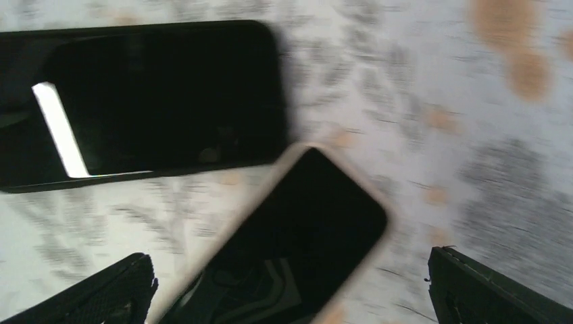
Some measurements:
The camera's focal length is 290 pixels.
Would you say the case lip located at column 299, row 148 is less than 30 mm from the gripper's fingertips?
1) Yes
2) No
2) No
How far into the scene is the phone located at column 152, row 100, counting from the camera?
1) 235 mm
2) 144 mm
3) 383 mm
2) 144 mm
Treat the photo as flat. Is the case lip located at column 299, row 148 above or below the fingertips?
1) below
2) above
2) above
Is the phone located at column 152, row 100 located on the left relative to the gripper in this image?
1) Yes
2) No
1) Yes
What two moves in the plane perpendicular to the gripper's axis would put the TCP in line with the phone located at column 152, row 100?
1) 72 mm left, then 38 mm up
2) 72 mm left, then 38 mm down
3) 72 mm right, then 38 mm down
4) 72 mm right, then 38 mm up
1) 72 mm left, then 38 mm up
